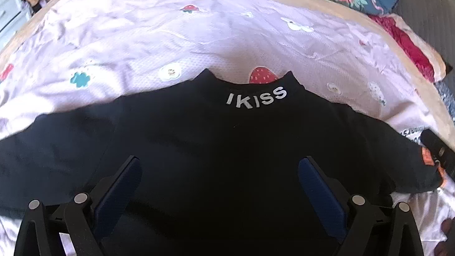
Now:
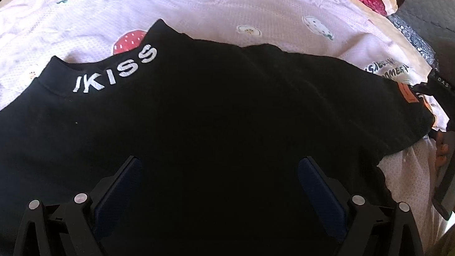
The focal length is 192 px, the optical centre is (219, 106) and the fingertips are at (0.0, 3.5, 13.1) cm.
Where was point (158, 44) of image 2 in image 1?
[287, 89]
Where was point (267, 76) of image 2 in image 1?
[344, 127]
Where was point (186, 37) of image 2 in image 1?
[303, 88]
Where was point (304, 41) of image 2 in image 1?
[366, 105]
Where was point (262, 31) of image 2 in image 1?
[342, 91]
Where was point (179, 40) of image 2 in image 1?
[300, 89]
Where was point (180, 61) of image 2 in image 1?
[300, 104]
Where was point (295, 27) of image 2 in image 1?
[362, 91]
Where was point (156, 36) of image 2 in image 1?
[287, 82]
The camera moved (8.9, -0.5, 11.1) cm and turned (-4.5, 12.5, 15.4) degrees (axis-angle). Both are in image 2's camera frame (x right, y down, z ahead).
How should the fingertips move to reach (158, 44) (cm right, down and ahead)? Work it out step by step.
In image 1: (287, 89)
Lens distortion: too large to triangulate
Depth ≈ 17.8 cm
Right of the camera ≈ -6.1 cm
Down from the camera ≈ -6.2 cm
Offset = (right, down, depth) - fingertips = (-6.1, -6.2, 17.8) - (0.0, 3.5, 13.1) = (-6.1, -9.7, 4.7) cm
Between the fingers? no
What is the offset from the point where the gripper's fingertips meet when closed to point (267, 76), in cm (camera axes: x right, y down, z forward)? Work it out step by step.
In image 1: (344, 127)
Lens distortion: too large to triangulate
Depth ≈ 17.7 cm
Right of the camera ≈ 4.6 cm
Down from the camera ≈ -2.8 cm
Offset = (right, down, depth) - fingertips = (4.6, -2.8, 17.7) - (0.0, 3.5, 13.1) = (4.6, -6.3, 4.6) cm
Between the fingers? no
